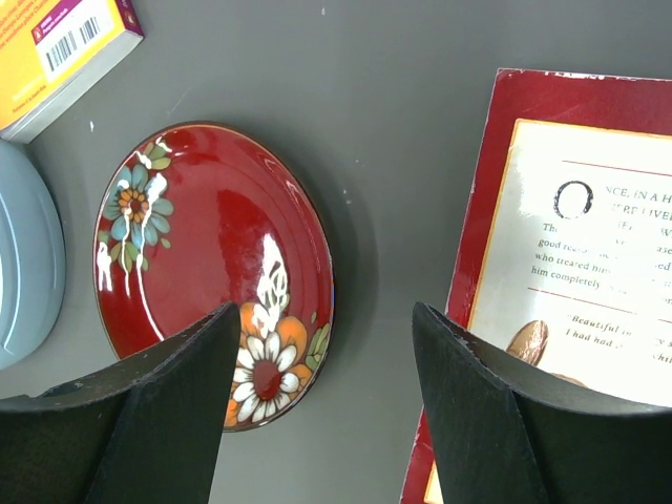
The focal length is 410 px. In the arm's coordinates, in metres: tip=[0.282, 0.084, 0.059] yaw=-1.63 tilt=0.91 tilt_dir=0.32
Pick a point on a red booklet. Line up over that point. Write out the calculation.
Red booklet: pixel (563, 272)
Going straight down, the gripper lands at: (369, 295)
Offset right in the image ≈ 0.078 m
Offset up in the image ≈ 0.015 m
Image right, in the arm's axes = (cos(yaw), sin(yaw)) = (cos(-1.63), sin(-1.63)) = (-0.059, -0.998)
Image up, in the arm's axes = (-sin(yaw), cos(yaw)) = (0.998, -0.059)
Move = offset right × image right + offset up × image up = 0.078 × (-0.059, -0.998) + 0.015 × (0.998, -0.059) = (0.010, -0.079) m
Goal = tip + move = (0.282, 0.084) + (0.010, -0.079) = (0.292, 0.005) m
Length of the move = √(0.010² + (-0.079)²) = 0.080 m
Already lined up (within 0.02 m)? 0.080 ≥ 0.02, so no
